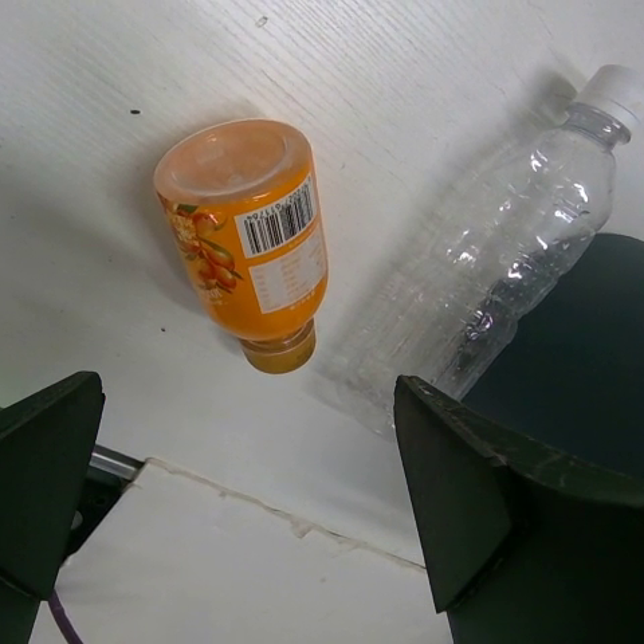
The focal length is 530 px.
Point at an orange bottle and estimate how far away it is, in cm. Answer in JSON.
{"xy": [236, 184], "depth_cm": 19.2}
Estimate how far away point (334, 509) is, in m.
0.39
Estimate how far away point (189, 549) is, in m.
0.37
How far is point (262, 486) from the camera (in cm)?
36.4
